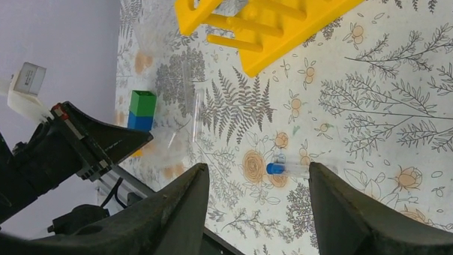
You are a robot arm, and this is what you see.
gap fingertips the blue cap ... 0.203 metres
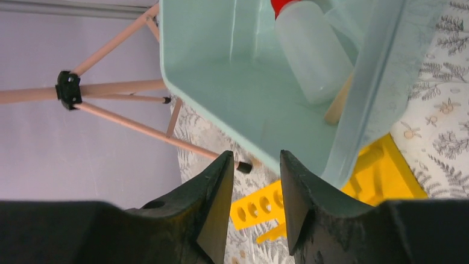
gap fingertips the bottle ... 0.154 metres
